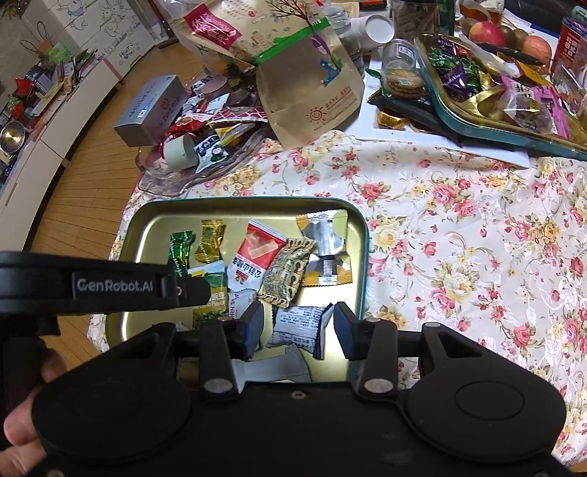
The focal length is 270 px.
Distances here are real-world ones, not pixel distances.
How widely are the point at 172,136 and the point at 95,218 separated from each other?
33.29 inches

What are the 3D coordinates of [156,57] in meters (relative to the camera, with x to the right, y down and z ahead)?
(-1.092, -1.401, 1.518)

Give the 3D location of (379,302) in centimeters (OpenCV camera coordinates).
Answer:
(7.3, 5.6, 23.8)

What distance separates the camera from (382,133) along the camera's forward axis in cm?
29.3

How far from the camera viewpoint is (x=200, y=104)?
408mm

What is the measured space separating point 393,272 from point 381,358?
0.190m

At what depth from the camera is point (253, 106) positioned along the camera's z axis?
333 millimetres

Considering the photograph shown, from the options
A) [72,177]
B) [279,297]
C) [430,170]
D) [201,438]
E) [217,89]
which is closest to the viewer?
[201,438]

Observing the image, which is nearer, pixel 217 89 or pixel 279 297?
pixel 279 297

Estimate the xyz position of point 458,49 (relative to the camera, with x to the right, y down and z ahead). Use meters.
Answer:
(0.210, -0.255, 0.250)

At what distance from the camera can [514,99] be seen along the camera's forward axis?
8.14 inches

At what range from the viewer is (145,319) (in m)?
0.291

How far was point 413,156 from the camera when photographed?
0.882ft

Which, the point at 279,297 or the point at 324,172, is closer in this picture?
the point at 279,297

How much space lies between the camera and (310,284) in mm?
256

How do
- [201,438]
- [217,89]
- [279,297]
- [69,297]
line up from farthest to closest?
1. [217,89]
2. [279,297]
3. [69,297]
4. [201,438]

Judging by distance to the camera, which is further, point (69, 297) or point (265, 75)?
point (265, 75)

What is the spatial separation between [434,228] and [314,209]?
12.6cm

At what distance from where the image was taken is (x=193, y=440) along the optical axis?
0.127ft

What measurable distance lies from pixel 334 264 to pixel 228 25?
11.04 inches

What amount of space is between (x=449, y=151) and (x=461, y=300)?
15.7 centimetres

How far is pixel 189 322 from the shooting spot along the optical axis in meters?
0.275

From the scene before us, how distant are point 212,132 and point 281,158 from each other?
0.128 metres
